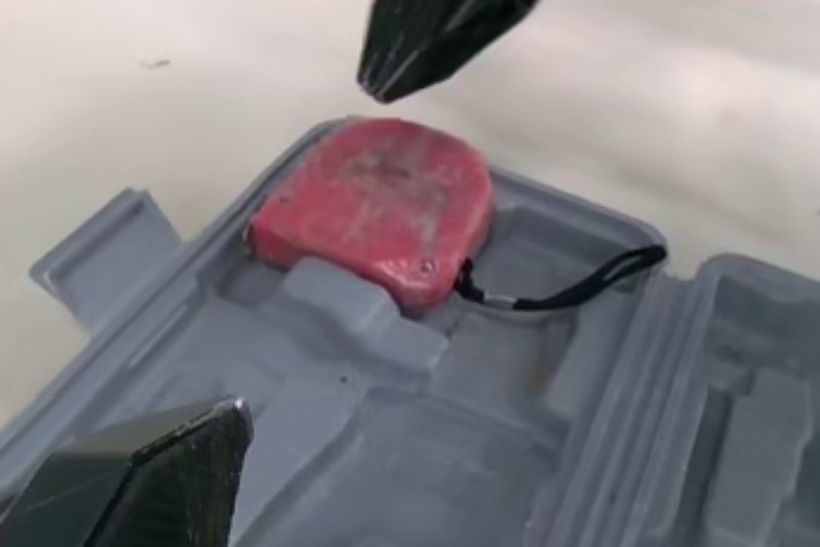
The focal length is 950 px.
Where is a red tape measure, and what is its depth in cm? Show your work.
Pixel: (372, 209)
Edge pixels: (288, 174), (483, 241)
Span in pixels = sqrt((483 - 288)^2 + (241 - 174)^2) = 206 px
True span ≈ 6.1 cm
Distance = focal length * true span / span in pixels = 950 * 6.1 / 206 = 28.1 cm
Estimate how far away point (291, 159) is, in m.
0.298
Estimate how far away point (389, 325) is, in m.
0.255
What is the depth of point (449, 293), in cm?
26.9
